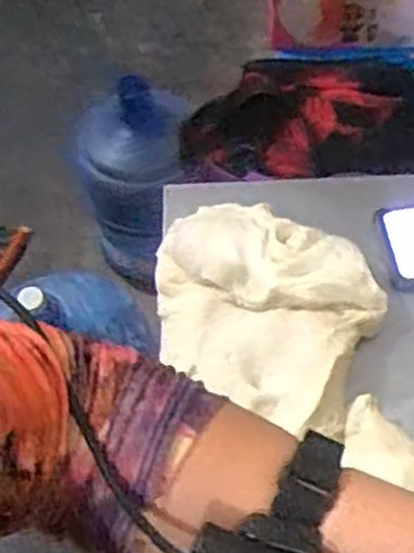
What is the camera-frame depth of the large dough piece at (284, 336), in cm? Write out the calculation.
Edge pixels: (163, 235), (379, 328)
True size across the view ≈ 18.5 cm
Apparent size = √((379 - 163)² + (328 - 235)²) = 235 px
Focal length ≈ 800 px
Depth = focal length × true size / apparent size = 800 × 18.5 / 235 = 63.0 cm
